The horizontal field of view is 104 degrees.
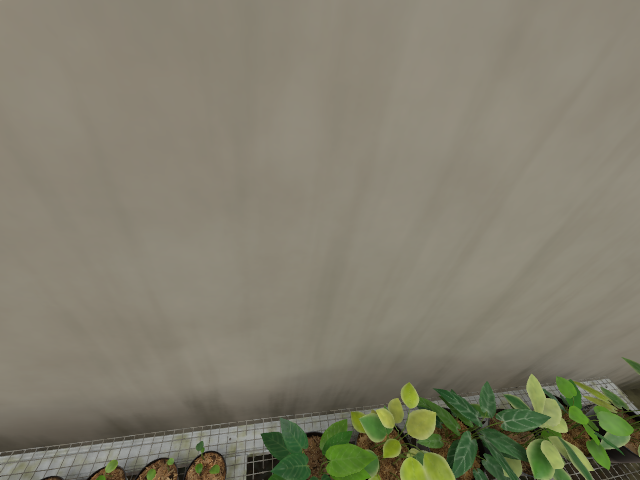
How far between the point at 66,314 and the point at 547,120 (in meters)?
0.989

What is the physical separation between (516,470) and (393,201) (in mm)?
782

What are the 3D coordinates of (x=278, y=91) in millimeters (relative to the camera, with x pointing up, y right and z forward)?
(198, -55, 334)

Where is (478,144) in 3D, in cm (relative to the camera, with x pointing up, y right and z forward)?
(16.2, 26.9, 42.6)

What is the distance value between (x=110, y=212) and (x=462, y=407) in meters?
0.854

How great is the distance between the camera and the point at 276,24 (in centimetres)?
29.2

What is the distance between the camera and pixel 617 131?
0.451 meters

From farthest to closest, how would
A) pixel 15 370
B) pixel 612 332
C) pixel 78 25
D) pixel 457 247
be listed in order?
pixel 612 332 > pixel 15 370 > pixel 457 247 > pixel 78 25

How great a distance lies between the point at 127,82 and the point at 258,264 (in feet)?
1.126

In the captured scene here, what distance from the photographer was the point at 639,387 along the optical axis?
1878mm

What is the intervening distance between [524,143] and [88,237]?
0.768 meters

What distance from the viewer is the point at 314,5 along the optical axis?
286 millimetres

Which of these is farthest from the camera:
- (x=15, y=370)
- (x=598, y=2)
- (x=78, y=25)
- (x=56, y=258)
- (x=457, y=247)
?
(x=15, y=370)

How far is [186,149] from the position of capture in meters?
0.362

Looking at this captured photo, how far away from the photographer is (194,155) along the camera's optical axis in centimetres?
36.9

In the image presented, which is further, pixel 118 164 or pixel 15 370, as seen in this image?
pixel 15 370

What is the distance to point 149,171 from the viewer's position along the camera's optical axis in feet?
1.225

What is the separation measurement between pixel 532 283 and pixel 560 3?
67.1 cm

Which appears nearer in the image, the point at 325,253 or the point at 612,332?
the point at 325,253

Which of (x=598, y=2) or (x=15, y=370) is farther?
(x=15, y=370)

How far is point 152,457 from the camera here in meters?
0.683

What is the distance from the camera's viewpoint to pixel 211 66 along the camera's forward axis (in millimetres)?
307

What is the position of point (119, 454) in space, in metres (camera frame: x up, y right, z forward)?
(-0.580, -0.542, 0.679)
